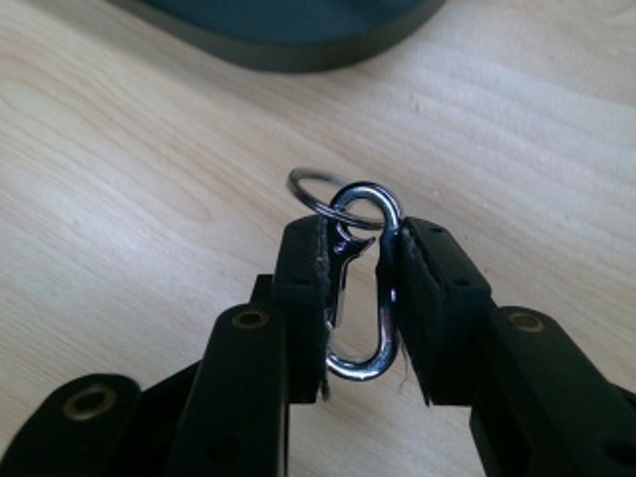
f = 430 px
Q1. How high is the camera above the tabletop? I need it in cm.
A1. 17.2 cm

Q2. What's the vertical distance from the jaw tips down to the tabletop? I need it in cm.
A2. 6.0 cm

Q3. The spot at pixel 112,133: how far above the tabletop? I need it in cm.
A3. 0.0 cm

